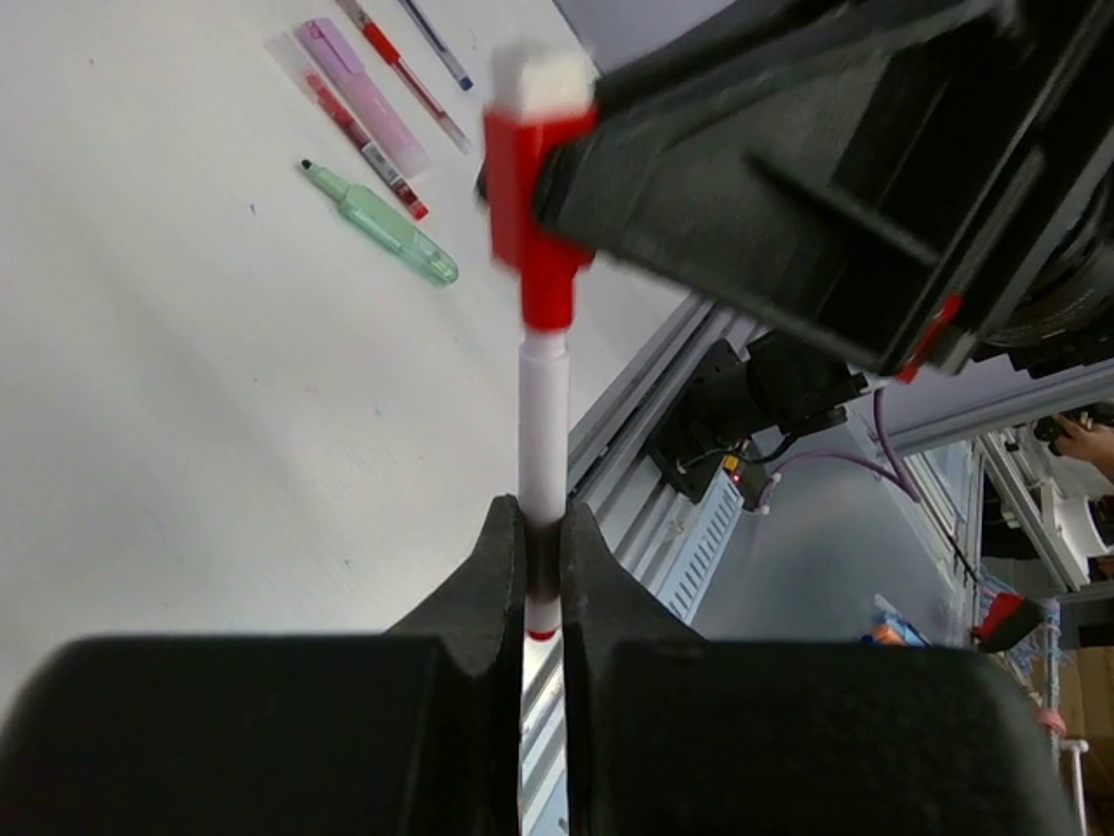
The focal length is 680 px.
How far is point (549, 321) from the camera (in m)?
0.106
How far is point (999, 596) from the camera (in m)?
0.867
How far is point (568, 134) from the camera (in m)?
0.092
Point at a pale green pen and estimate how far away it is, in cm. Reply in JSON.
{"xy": [392, 229], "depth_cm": 43.4}
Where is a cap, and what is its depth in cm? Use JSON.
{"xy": [549, 300], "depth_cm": 10.4}
